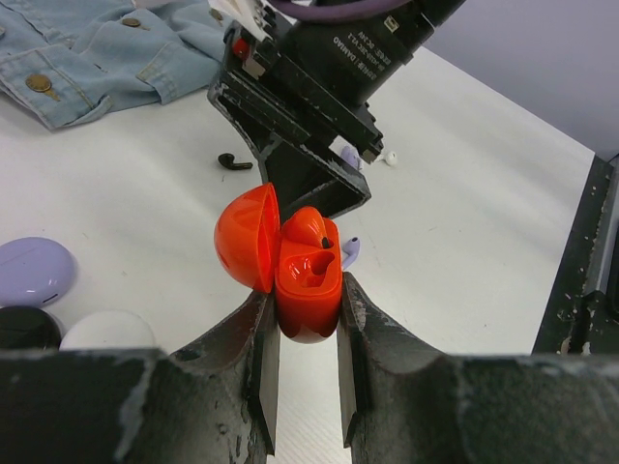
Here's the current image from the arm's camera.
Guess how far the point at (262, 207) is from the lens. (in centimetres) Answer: 11.4 centimetres.
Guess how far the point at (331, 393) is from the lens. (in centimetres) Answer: 25.4 centimetres.
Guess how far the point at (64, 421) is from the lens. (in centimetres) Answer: 3.0 centimetres.
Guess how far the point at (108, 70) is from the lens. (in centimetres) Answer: 35.6 centimetres.
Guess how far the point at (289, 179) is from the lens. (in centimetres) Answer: 21.2 centimetres.
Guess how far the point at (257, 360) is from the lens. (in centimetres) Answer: 7.7 centimetres.
